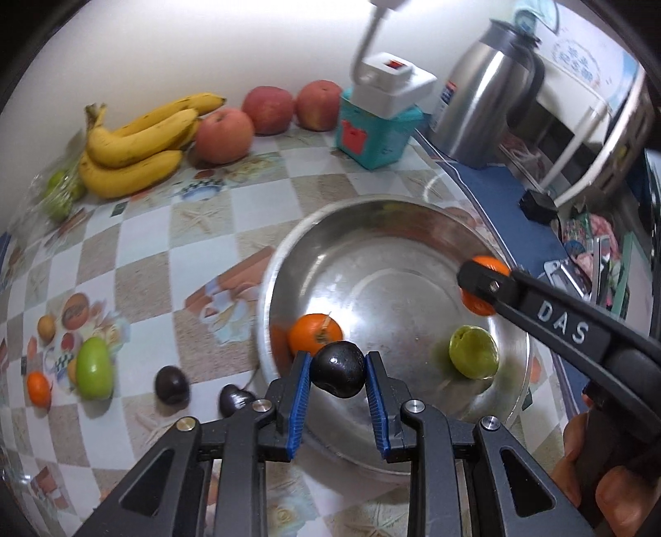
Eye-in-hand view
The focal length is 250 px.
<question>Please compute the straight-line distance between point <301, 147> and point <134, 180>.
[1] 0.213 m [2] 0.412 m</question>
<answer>[1]</answer>
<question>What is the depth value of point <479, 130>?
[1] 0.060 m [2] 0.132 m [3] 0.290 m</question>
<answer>[3]</answer>
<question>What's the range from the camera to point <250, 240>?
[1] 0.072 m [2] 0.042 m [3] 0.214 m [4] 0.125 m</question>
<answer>[3]</answer>
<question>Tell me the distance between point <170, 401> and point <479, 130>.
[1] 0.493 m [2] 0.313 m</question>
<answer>[1]</answer>
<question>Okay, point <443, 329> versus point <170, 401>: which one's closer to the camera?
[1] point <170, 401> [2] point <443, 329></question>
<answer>[1]</answer>
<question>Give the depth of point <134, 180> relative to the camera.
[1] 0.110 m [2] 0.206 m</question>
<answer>[2]</answer>
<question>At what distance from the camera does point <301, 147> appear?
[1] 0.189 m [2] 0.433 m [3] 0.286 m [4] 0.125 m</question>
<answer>[3]</answer>
